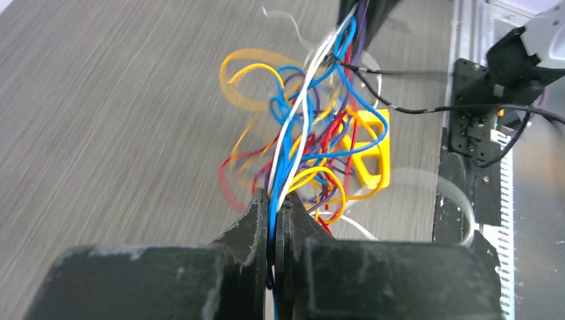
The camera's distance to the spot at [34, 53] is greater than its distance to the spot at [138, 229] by 5.6 centimeters.
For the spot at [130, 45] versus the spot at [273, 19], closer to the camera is the spot at [130, 45].
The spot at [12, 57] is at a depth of 40.1 centimeters.
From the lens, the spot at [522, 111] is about 51.5 centimeters away.
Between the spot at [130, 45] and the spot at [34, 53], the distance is 12.7 centimeters.
